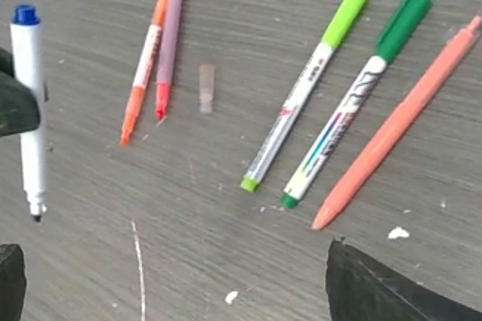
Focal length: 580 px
[request] If I nudge the gripper to the left, will it move away from the green pen cap at column 414, row 6?
[A] No
[B] Yes
[reply] [B] Yes
[request] Which horizontal direction does the pink pen at column 172, row 21 take toward the green pen cap at column 414, row 6 in this image, right or left?
[A] left
[B] right
[reply] [B] right
[request] Moving the green pen cap at column 414, row 6 toward the orange-red pen at column 151, row 43: is that a move to the left or to the right in this view?
[A] right
[B] left
[reply] [B] left
